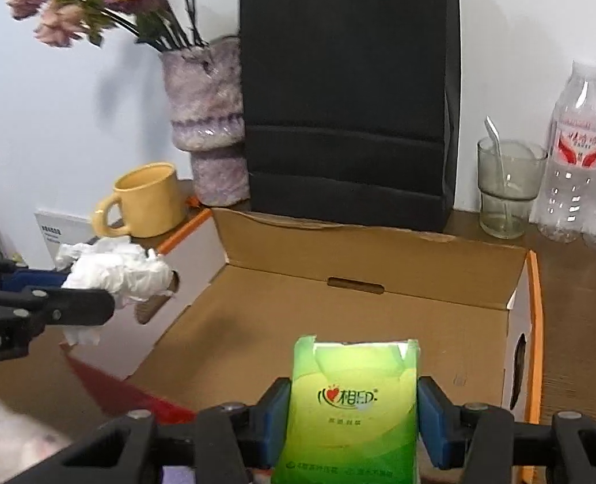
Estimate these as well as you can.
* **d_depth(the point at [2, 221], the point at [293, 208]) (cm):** 87.7
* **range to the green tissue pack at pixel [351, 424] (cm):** 11.9
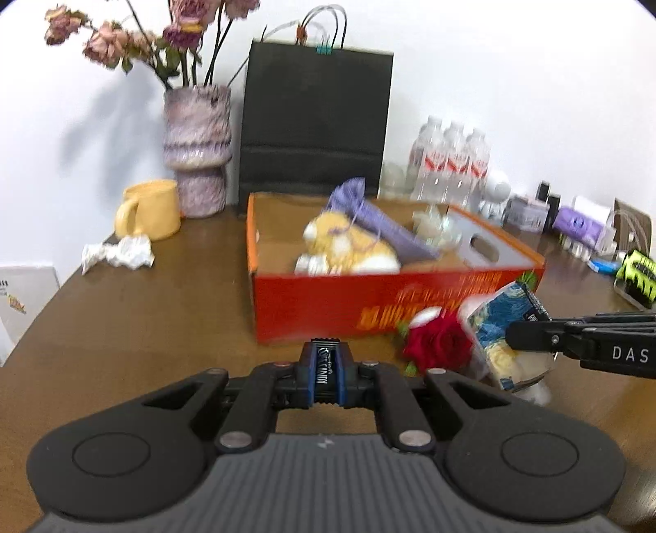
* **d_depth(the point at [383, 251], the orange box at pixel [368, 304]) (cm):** 6.2
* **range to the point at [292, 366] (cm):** 10.6
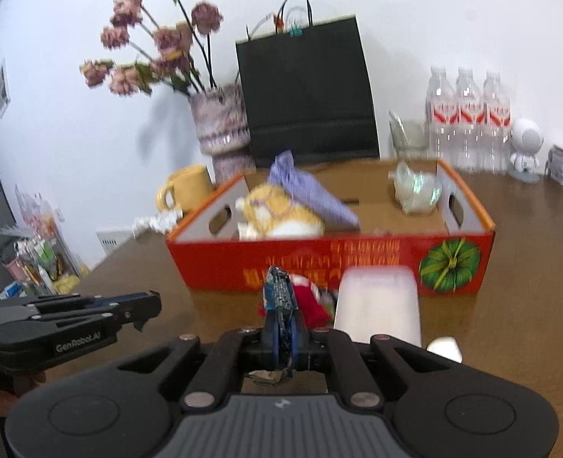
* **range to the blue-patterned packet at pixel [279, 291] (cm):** 12.4
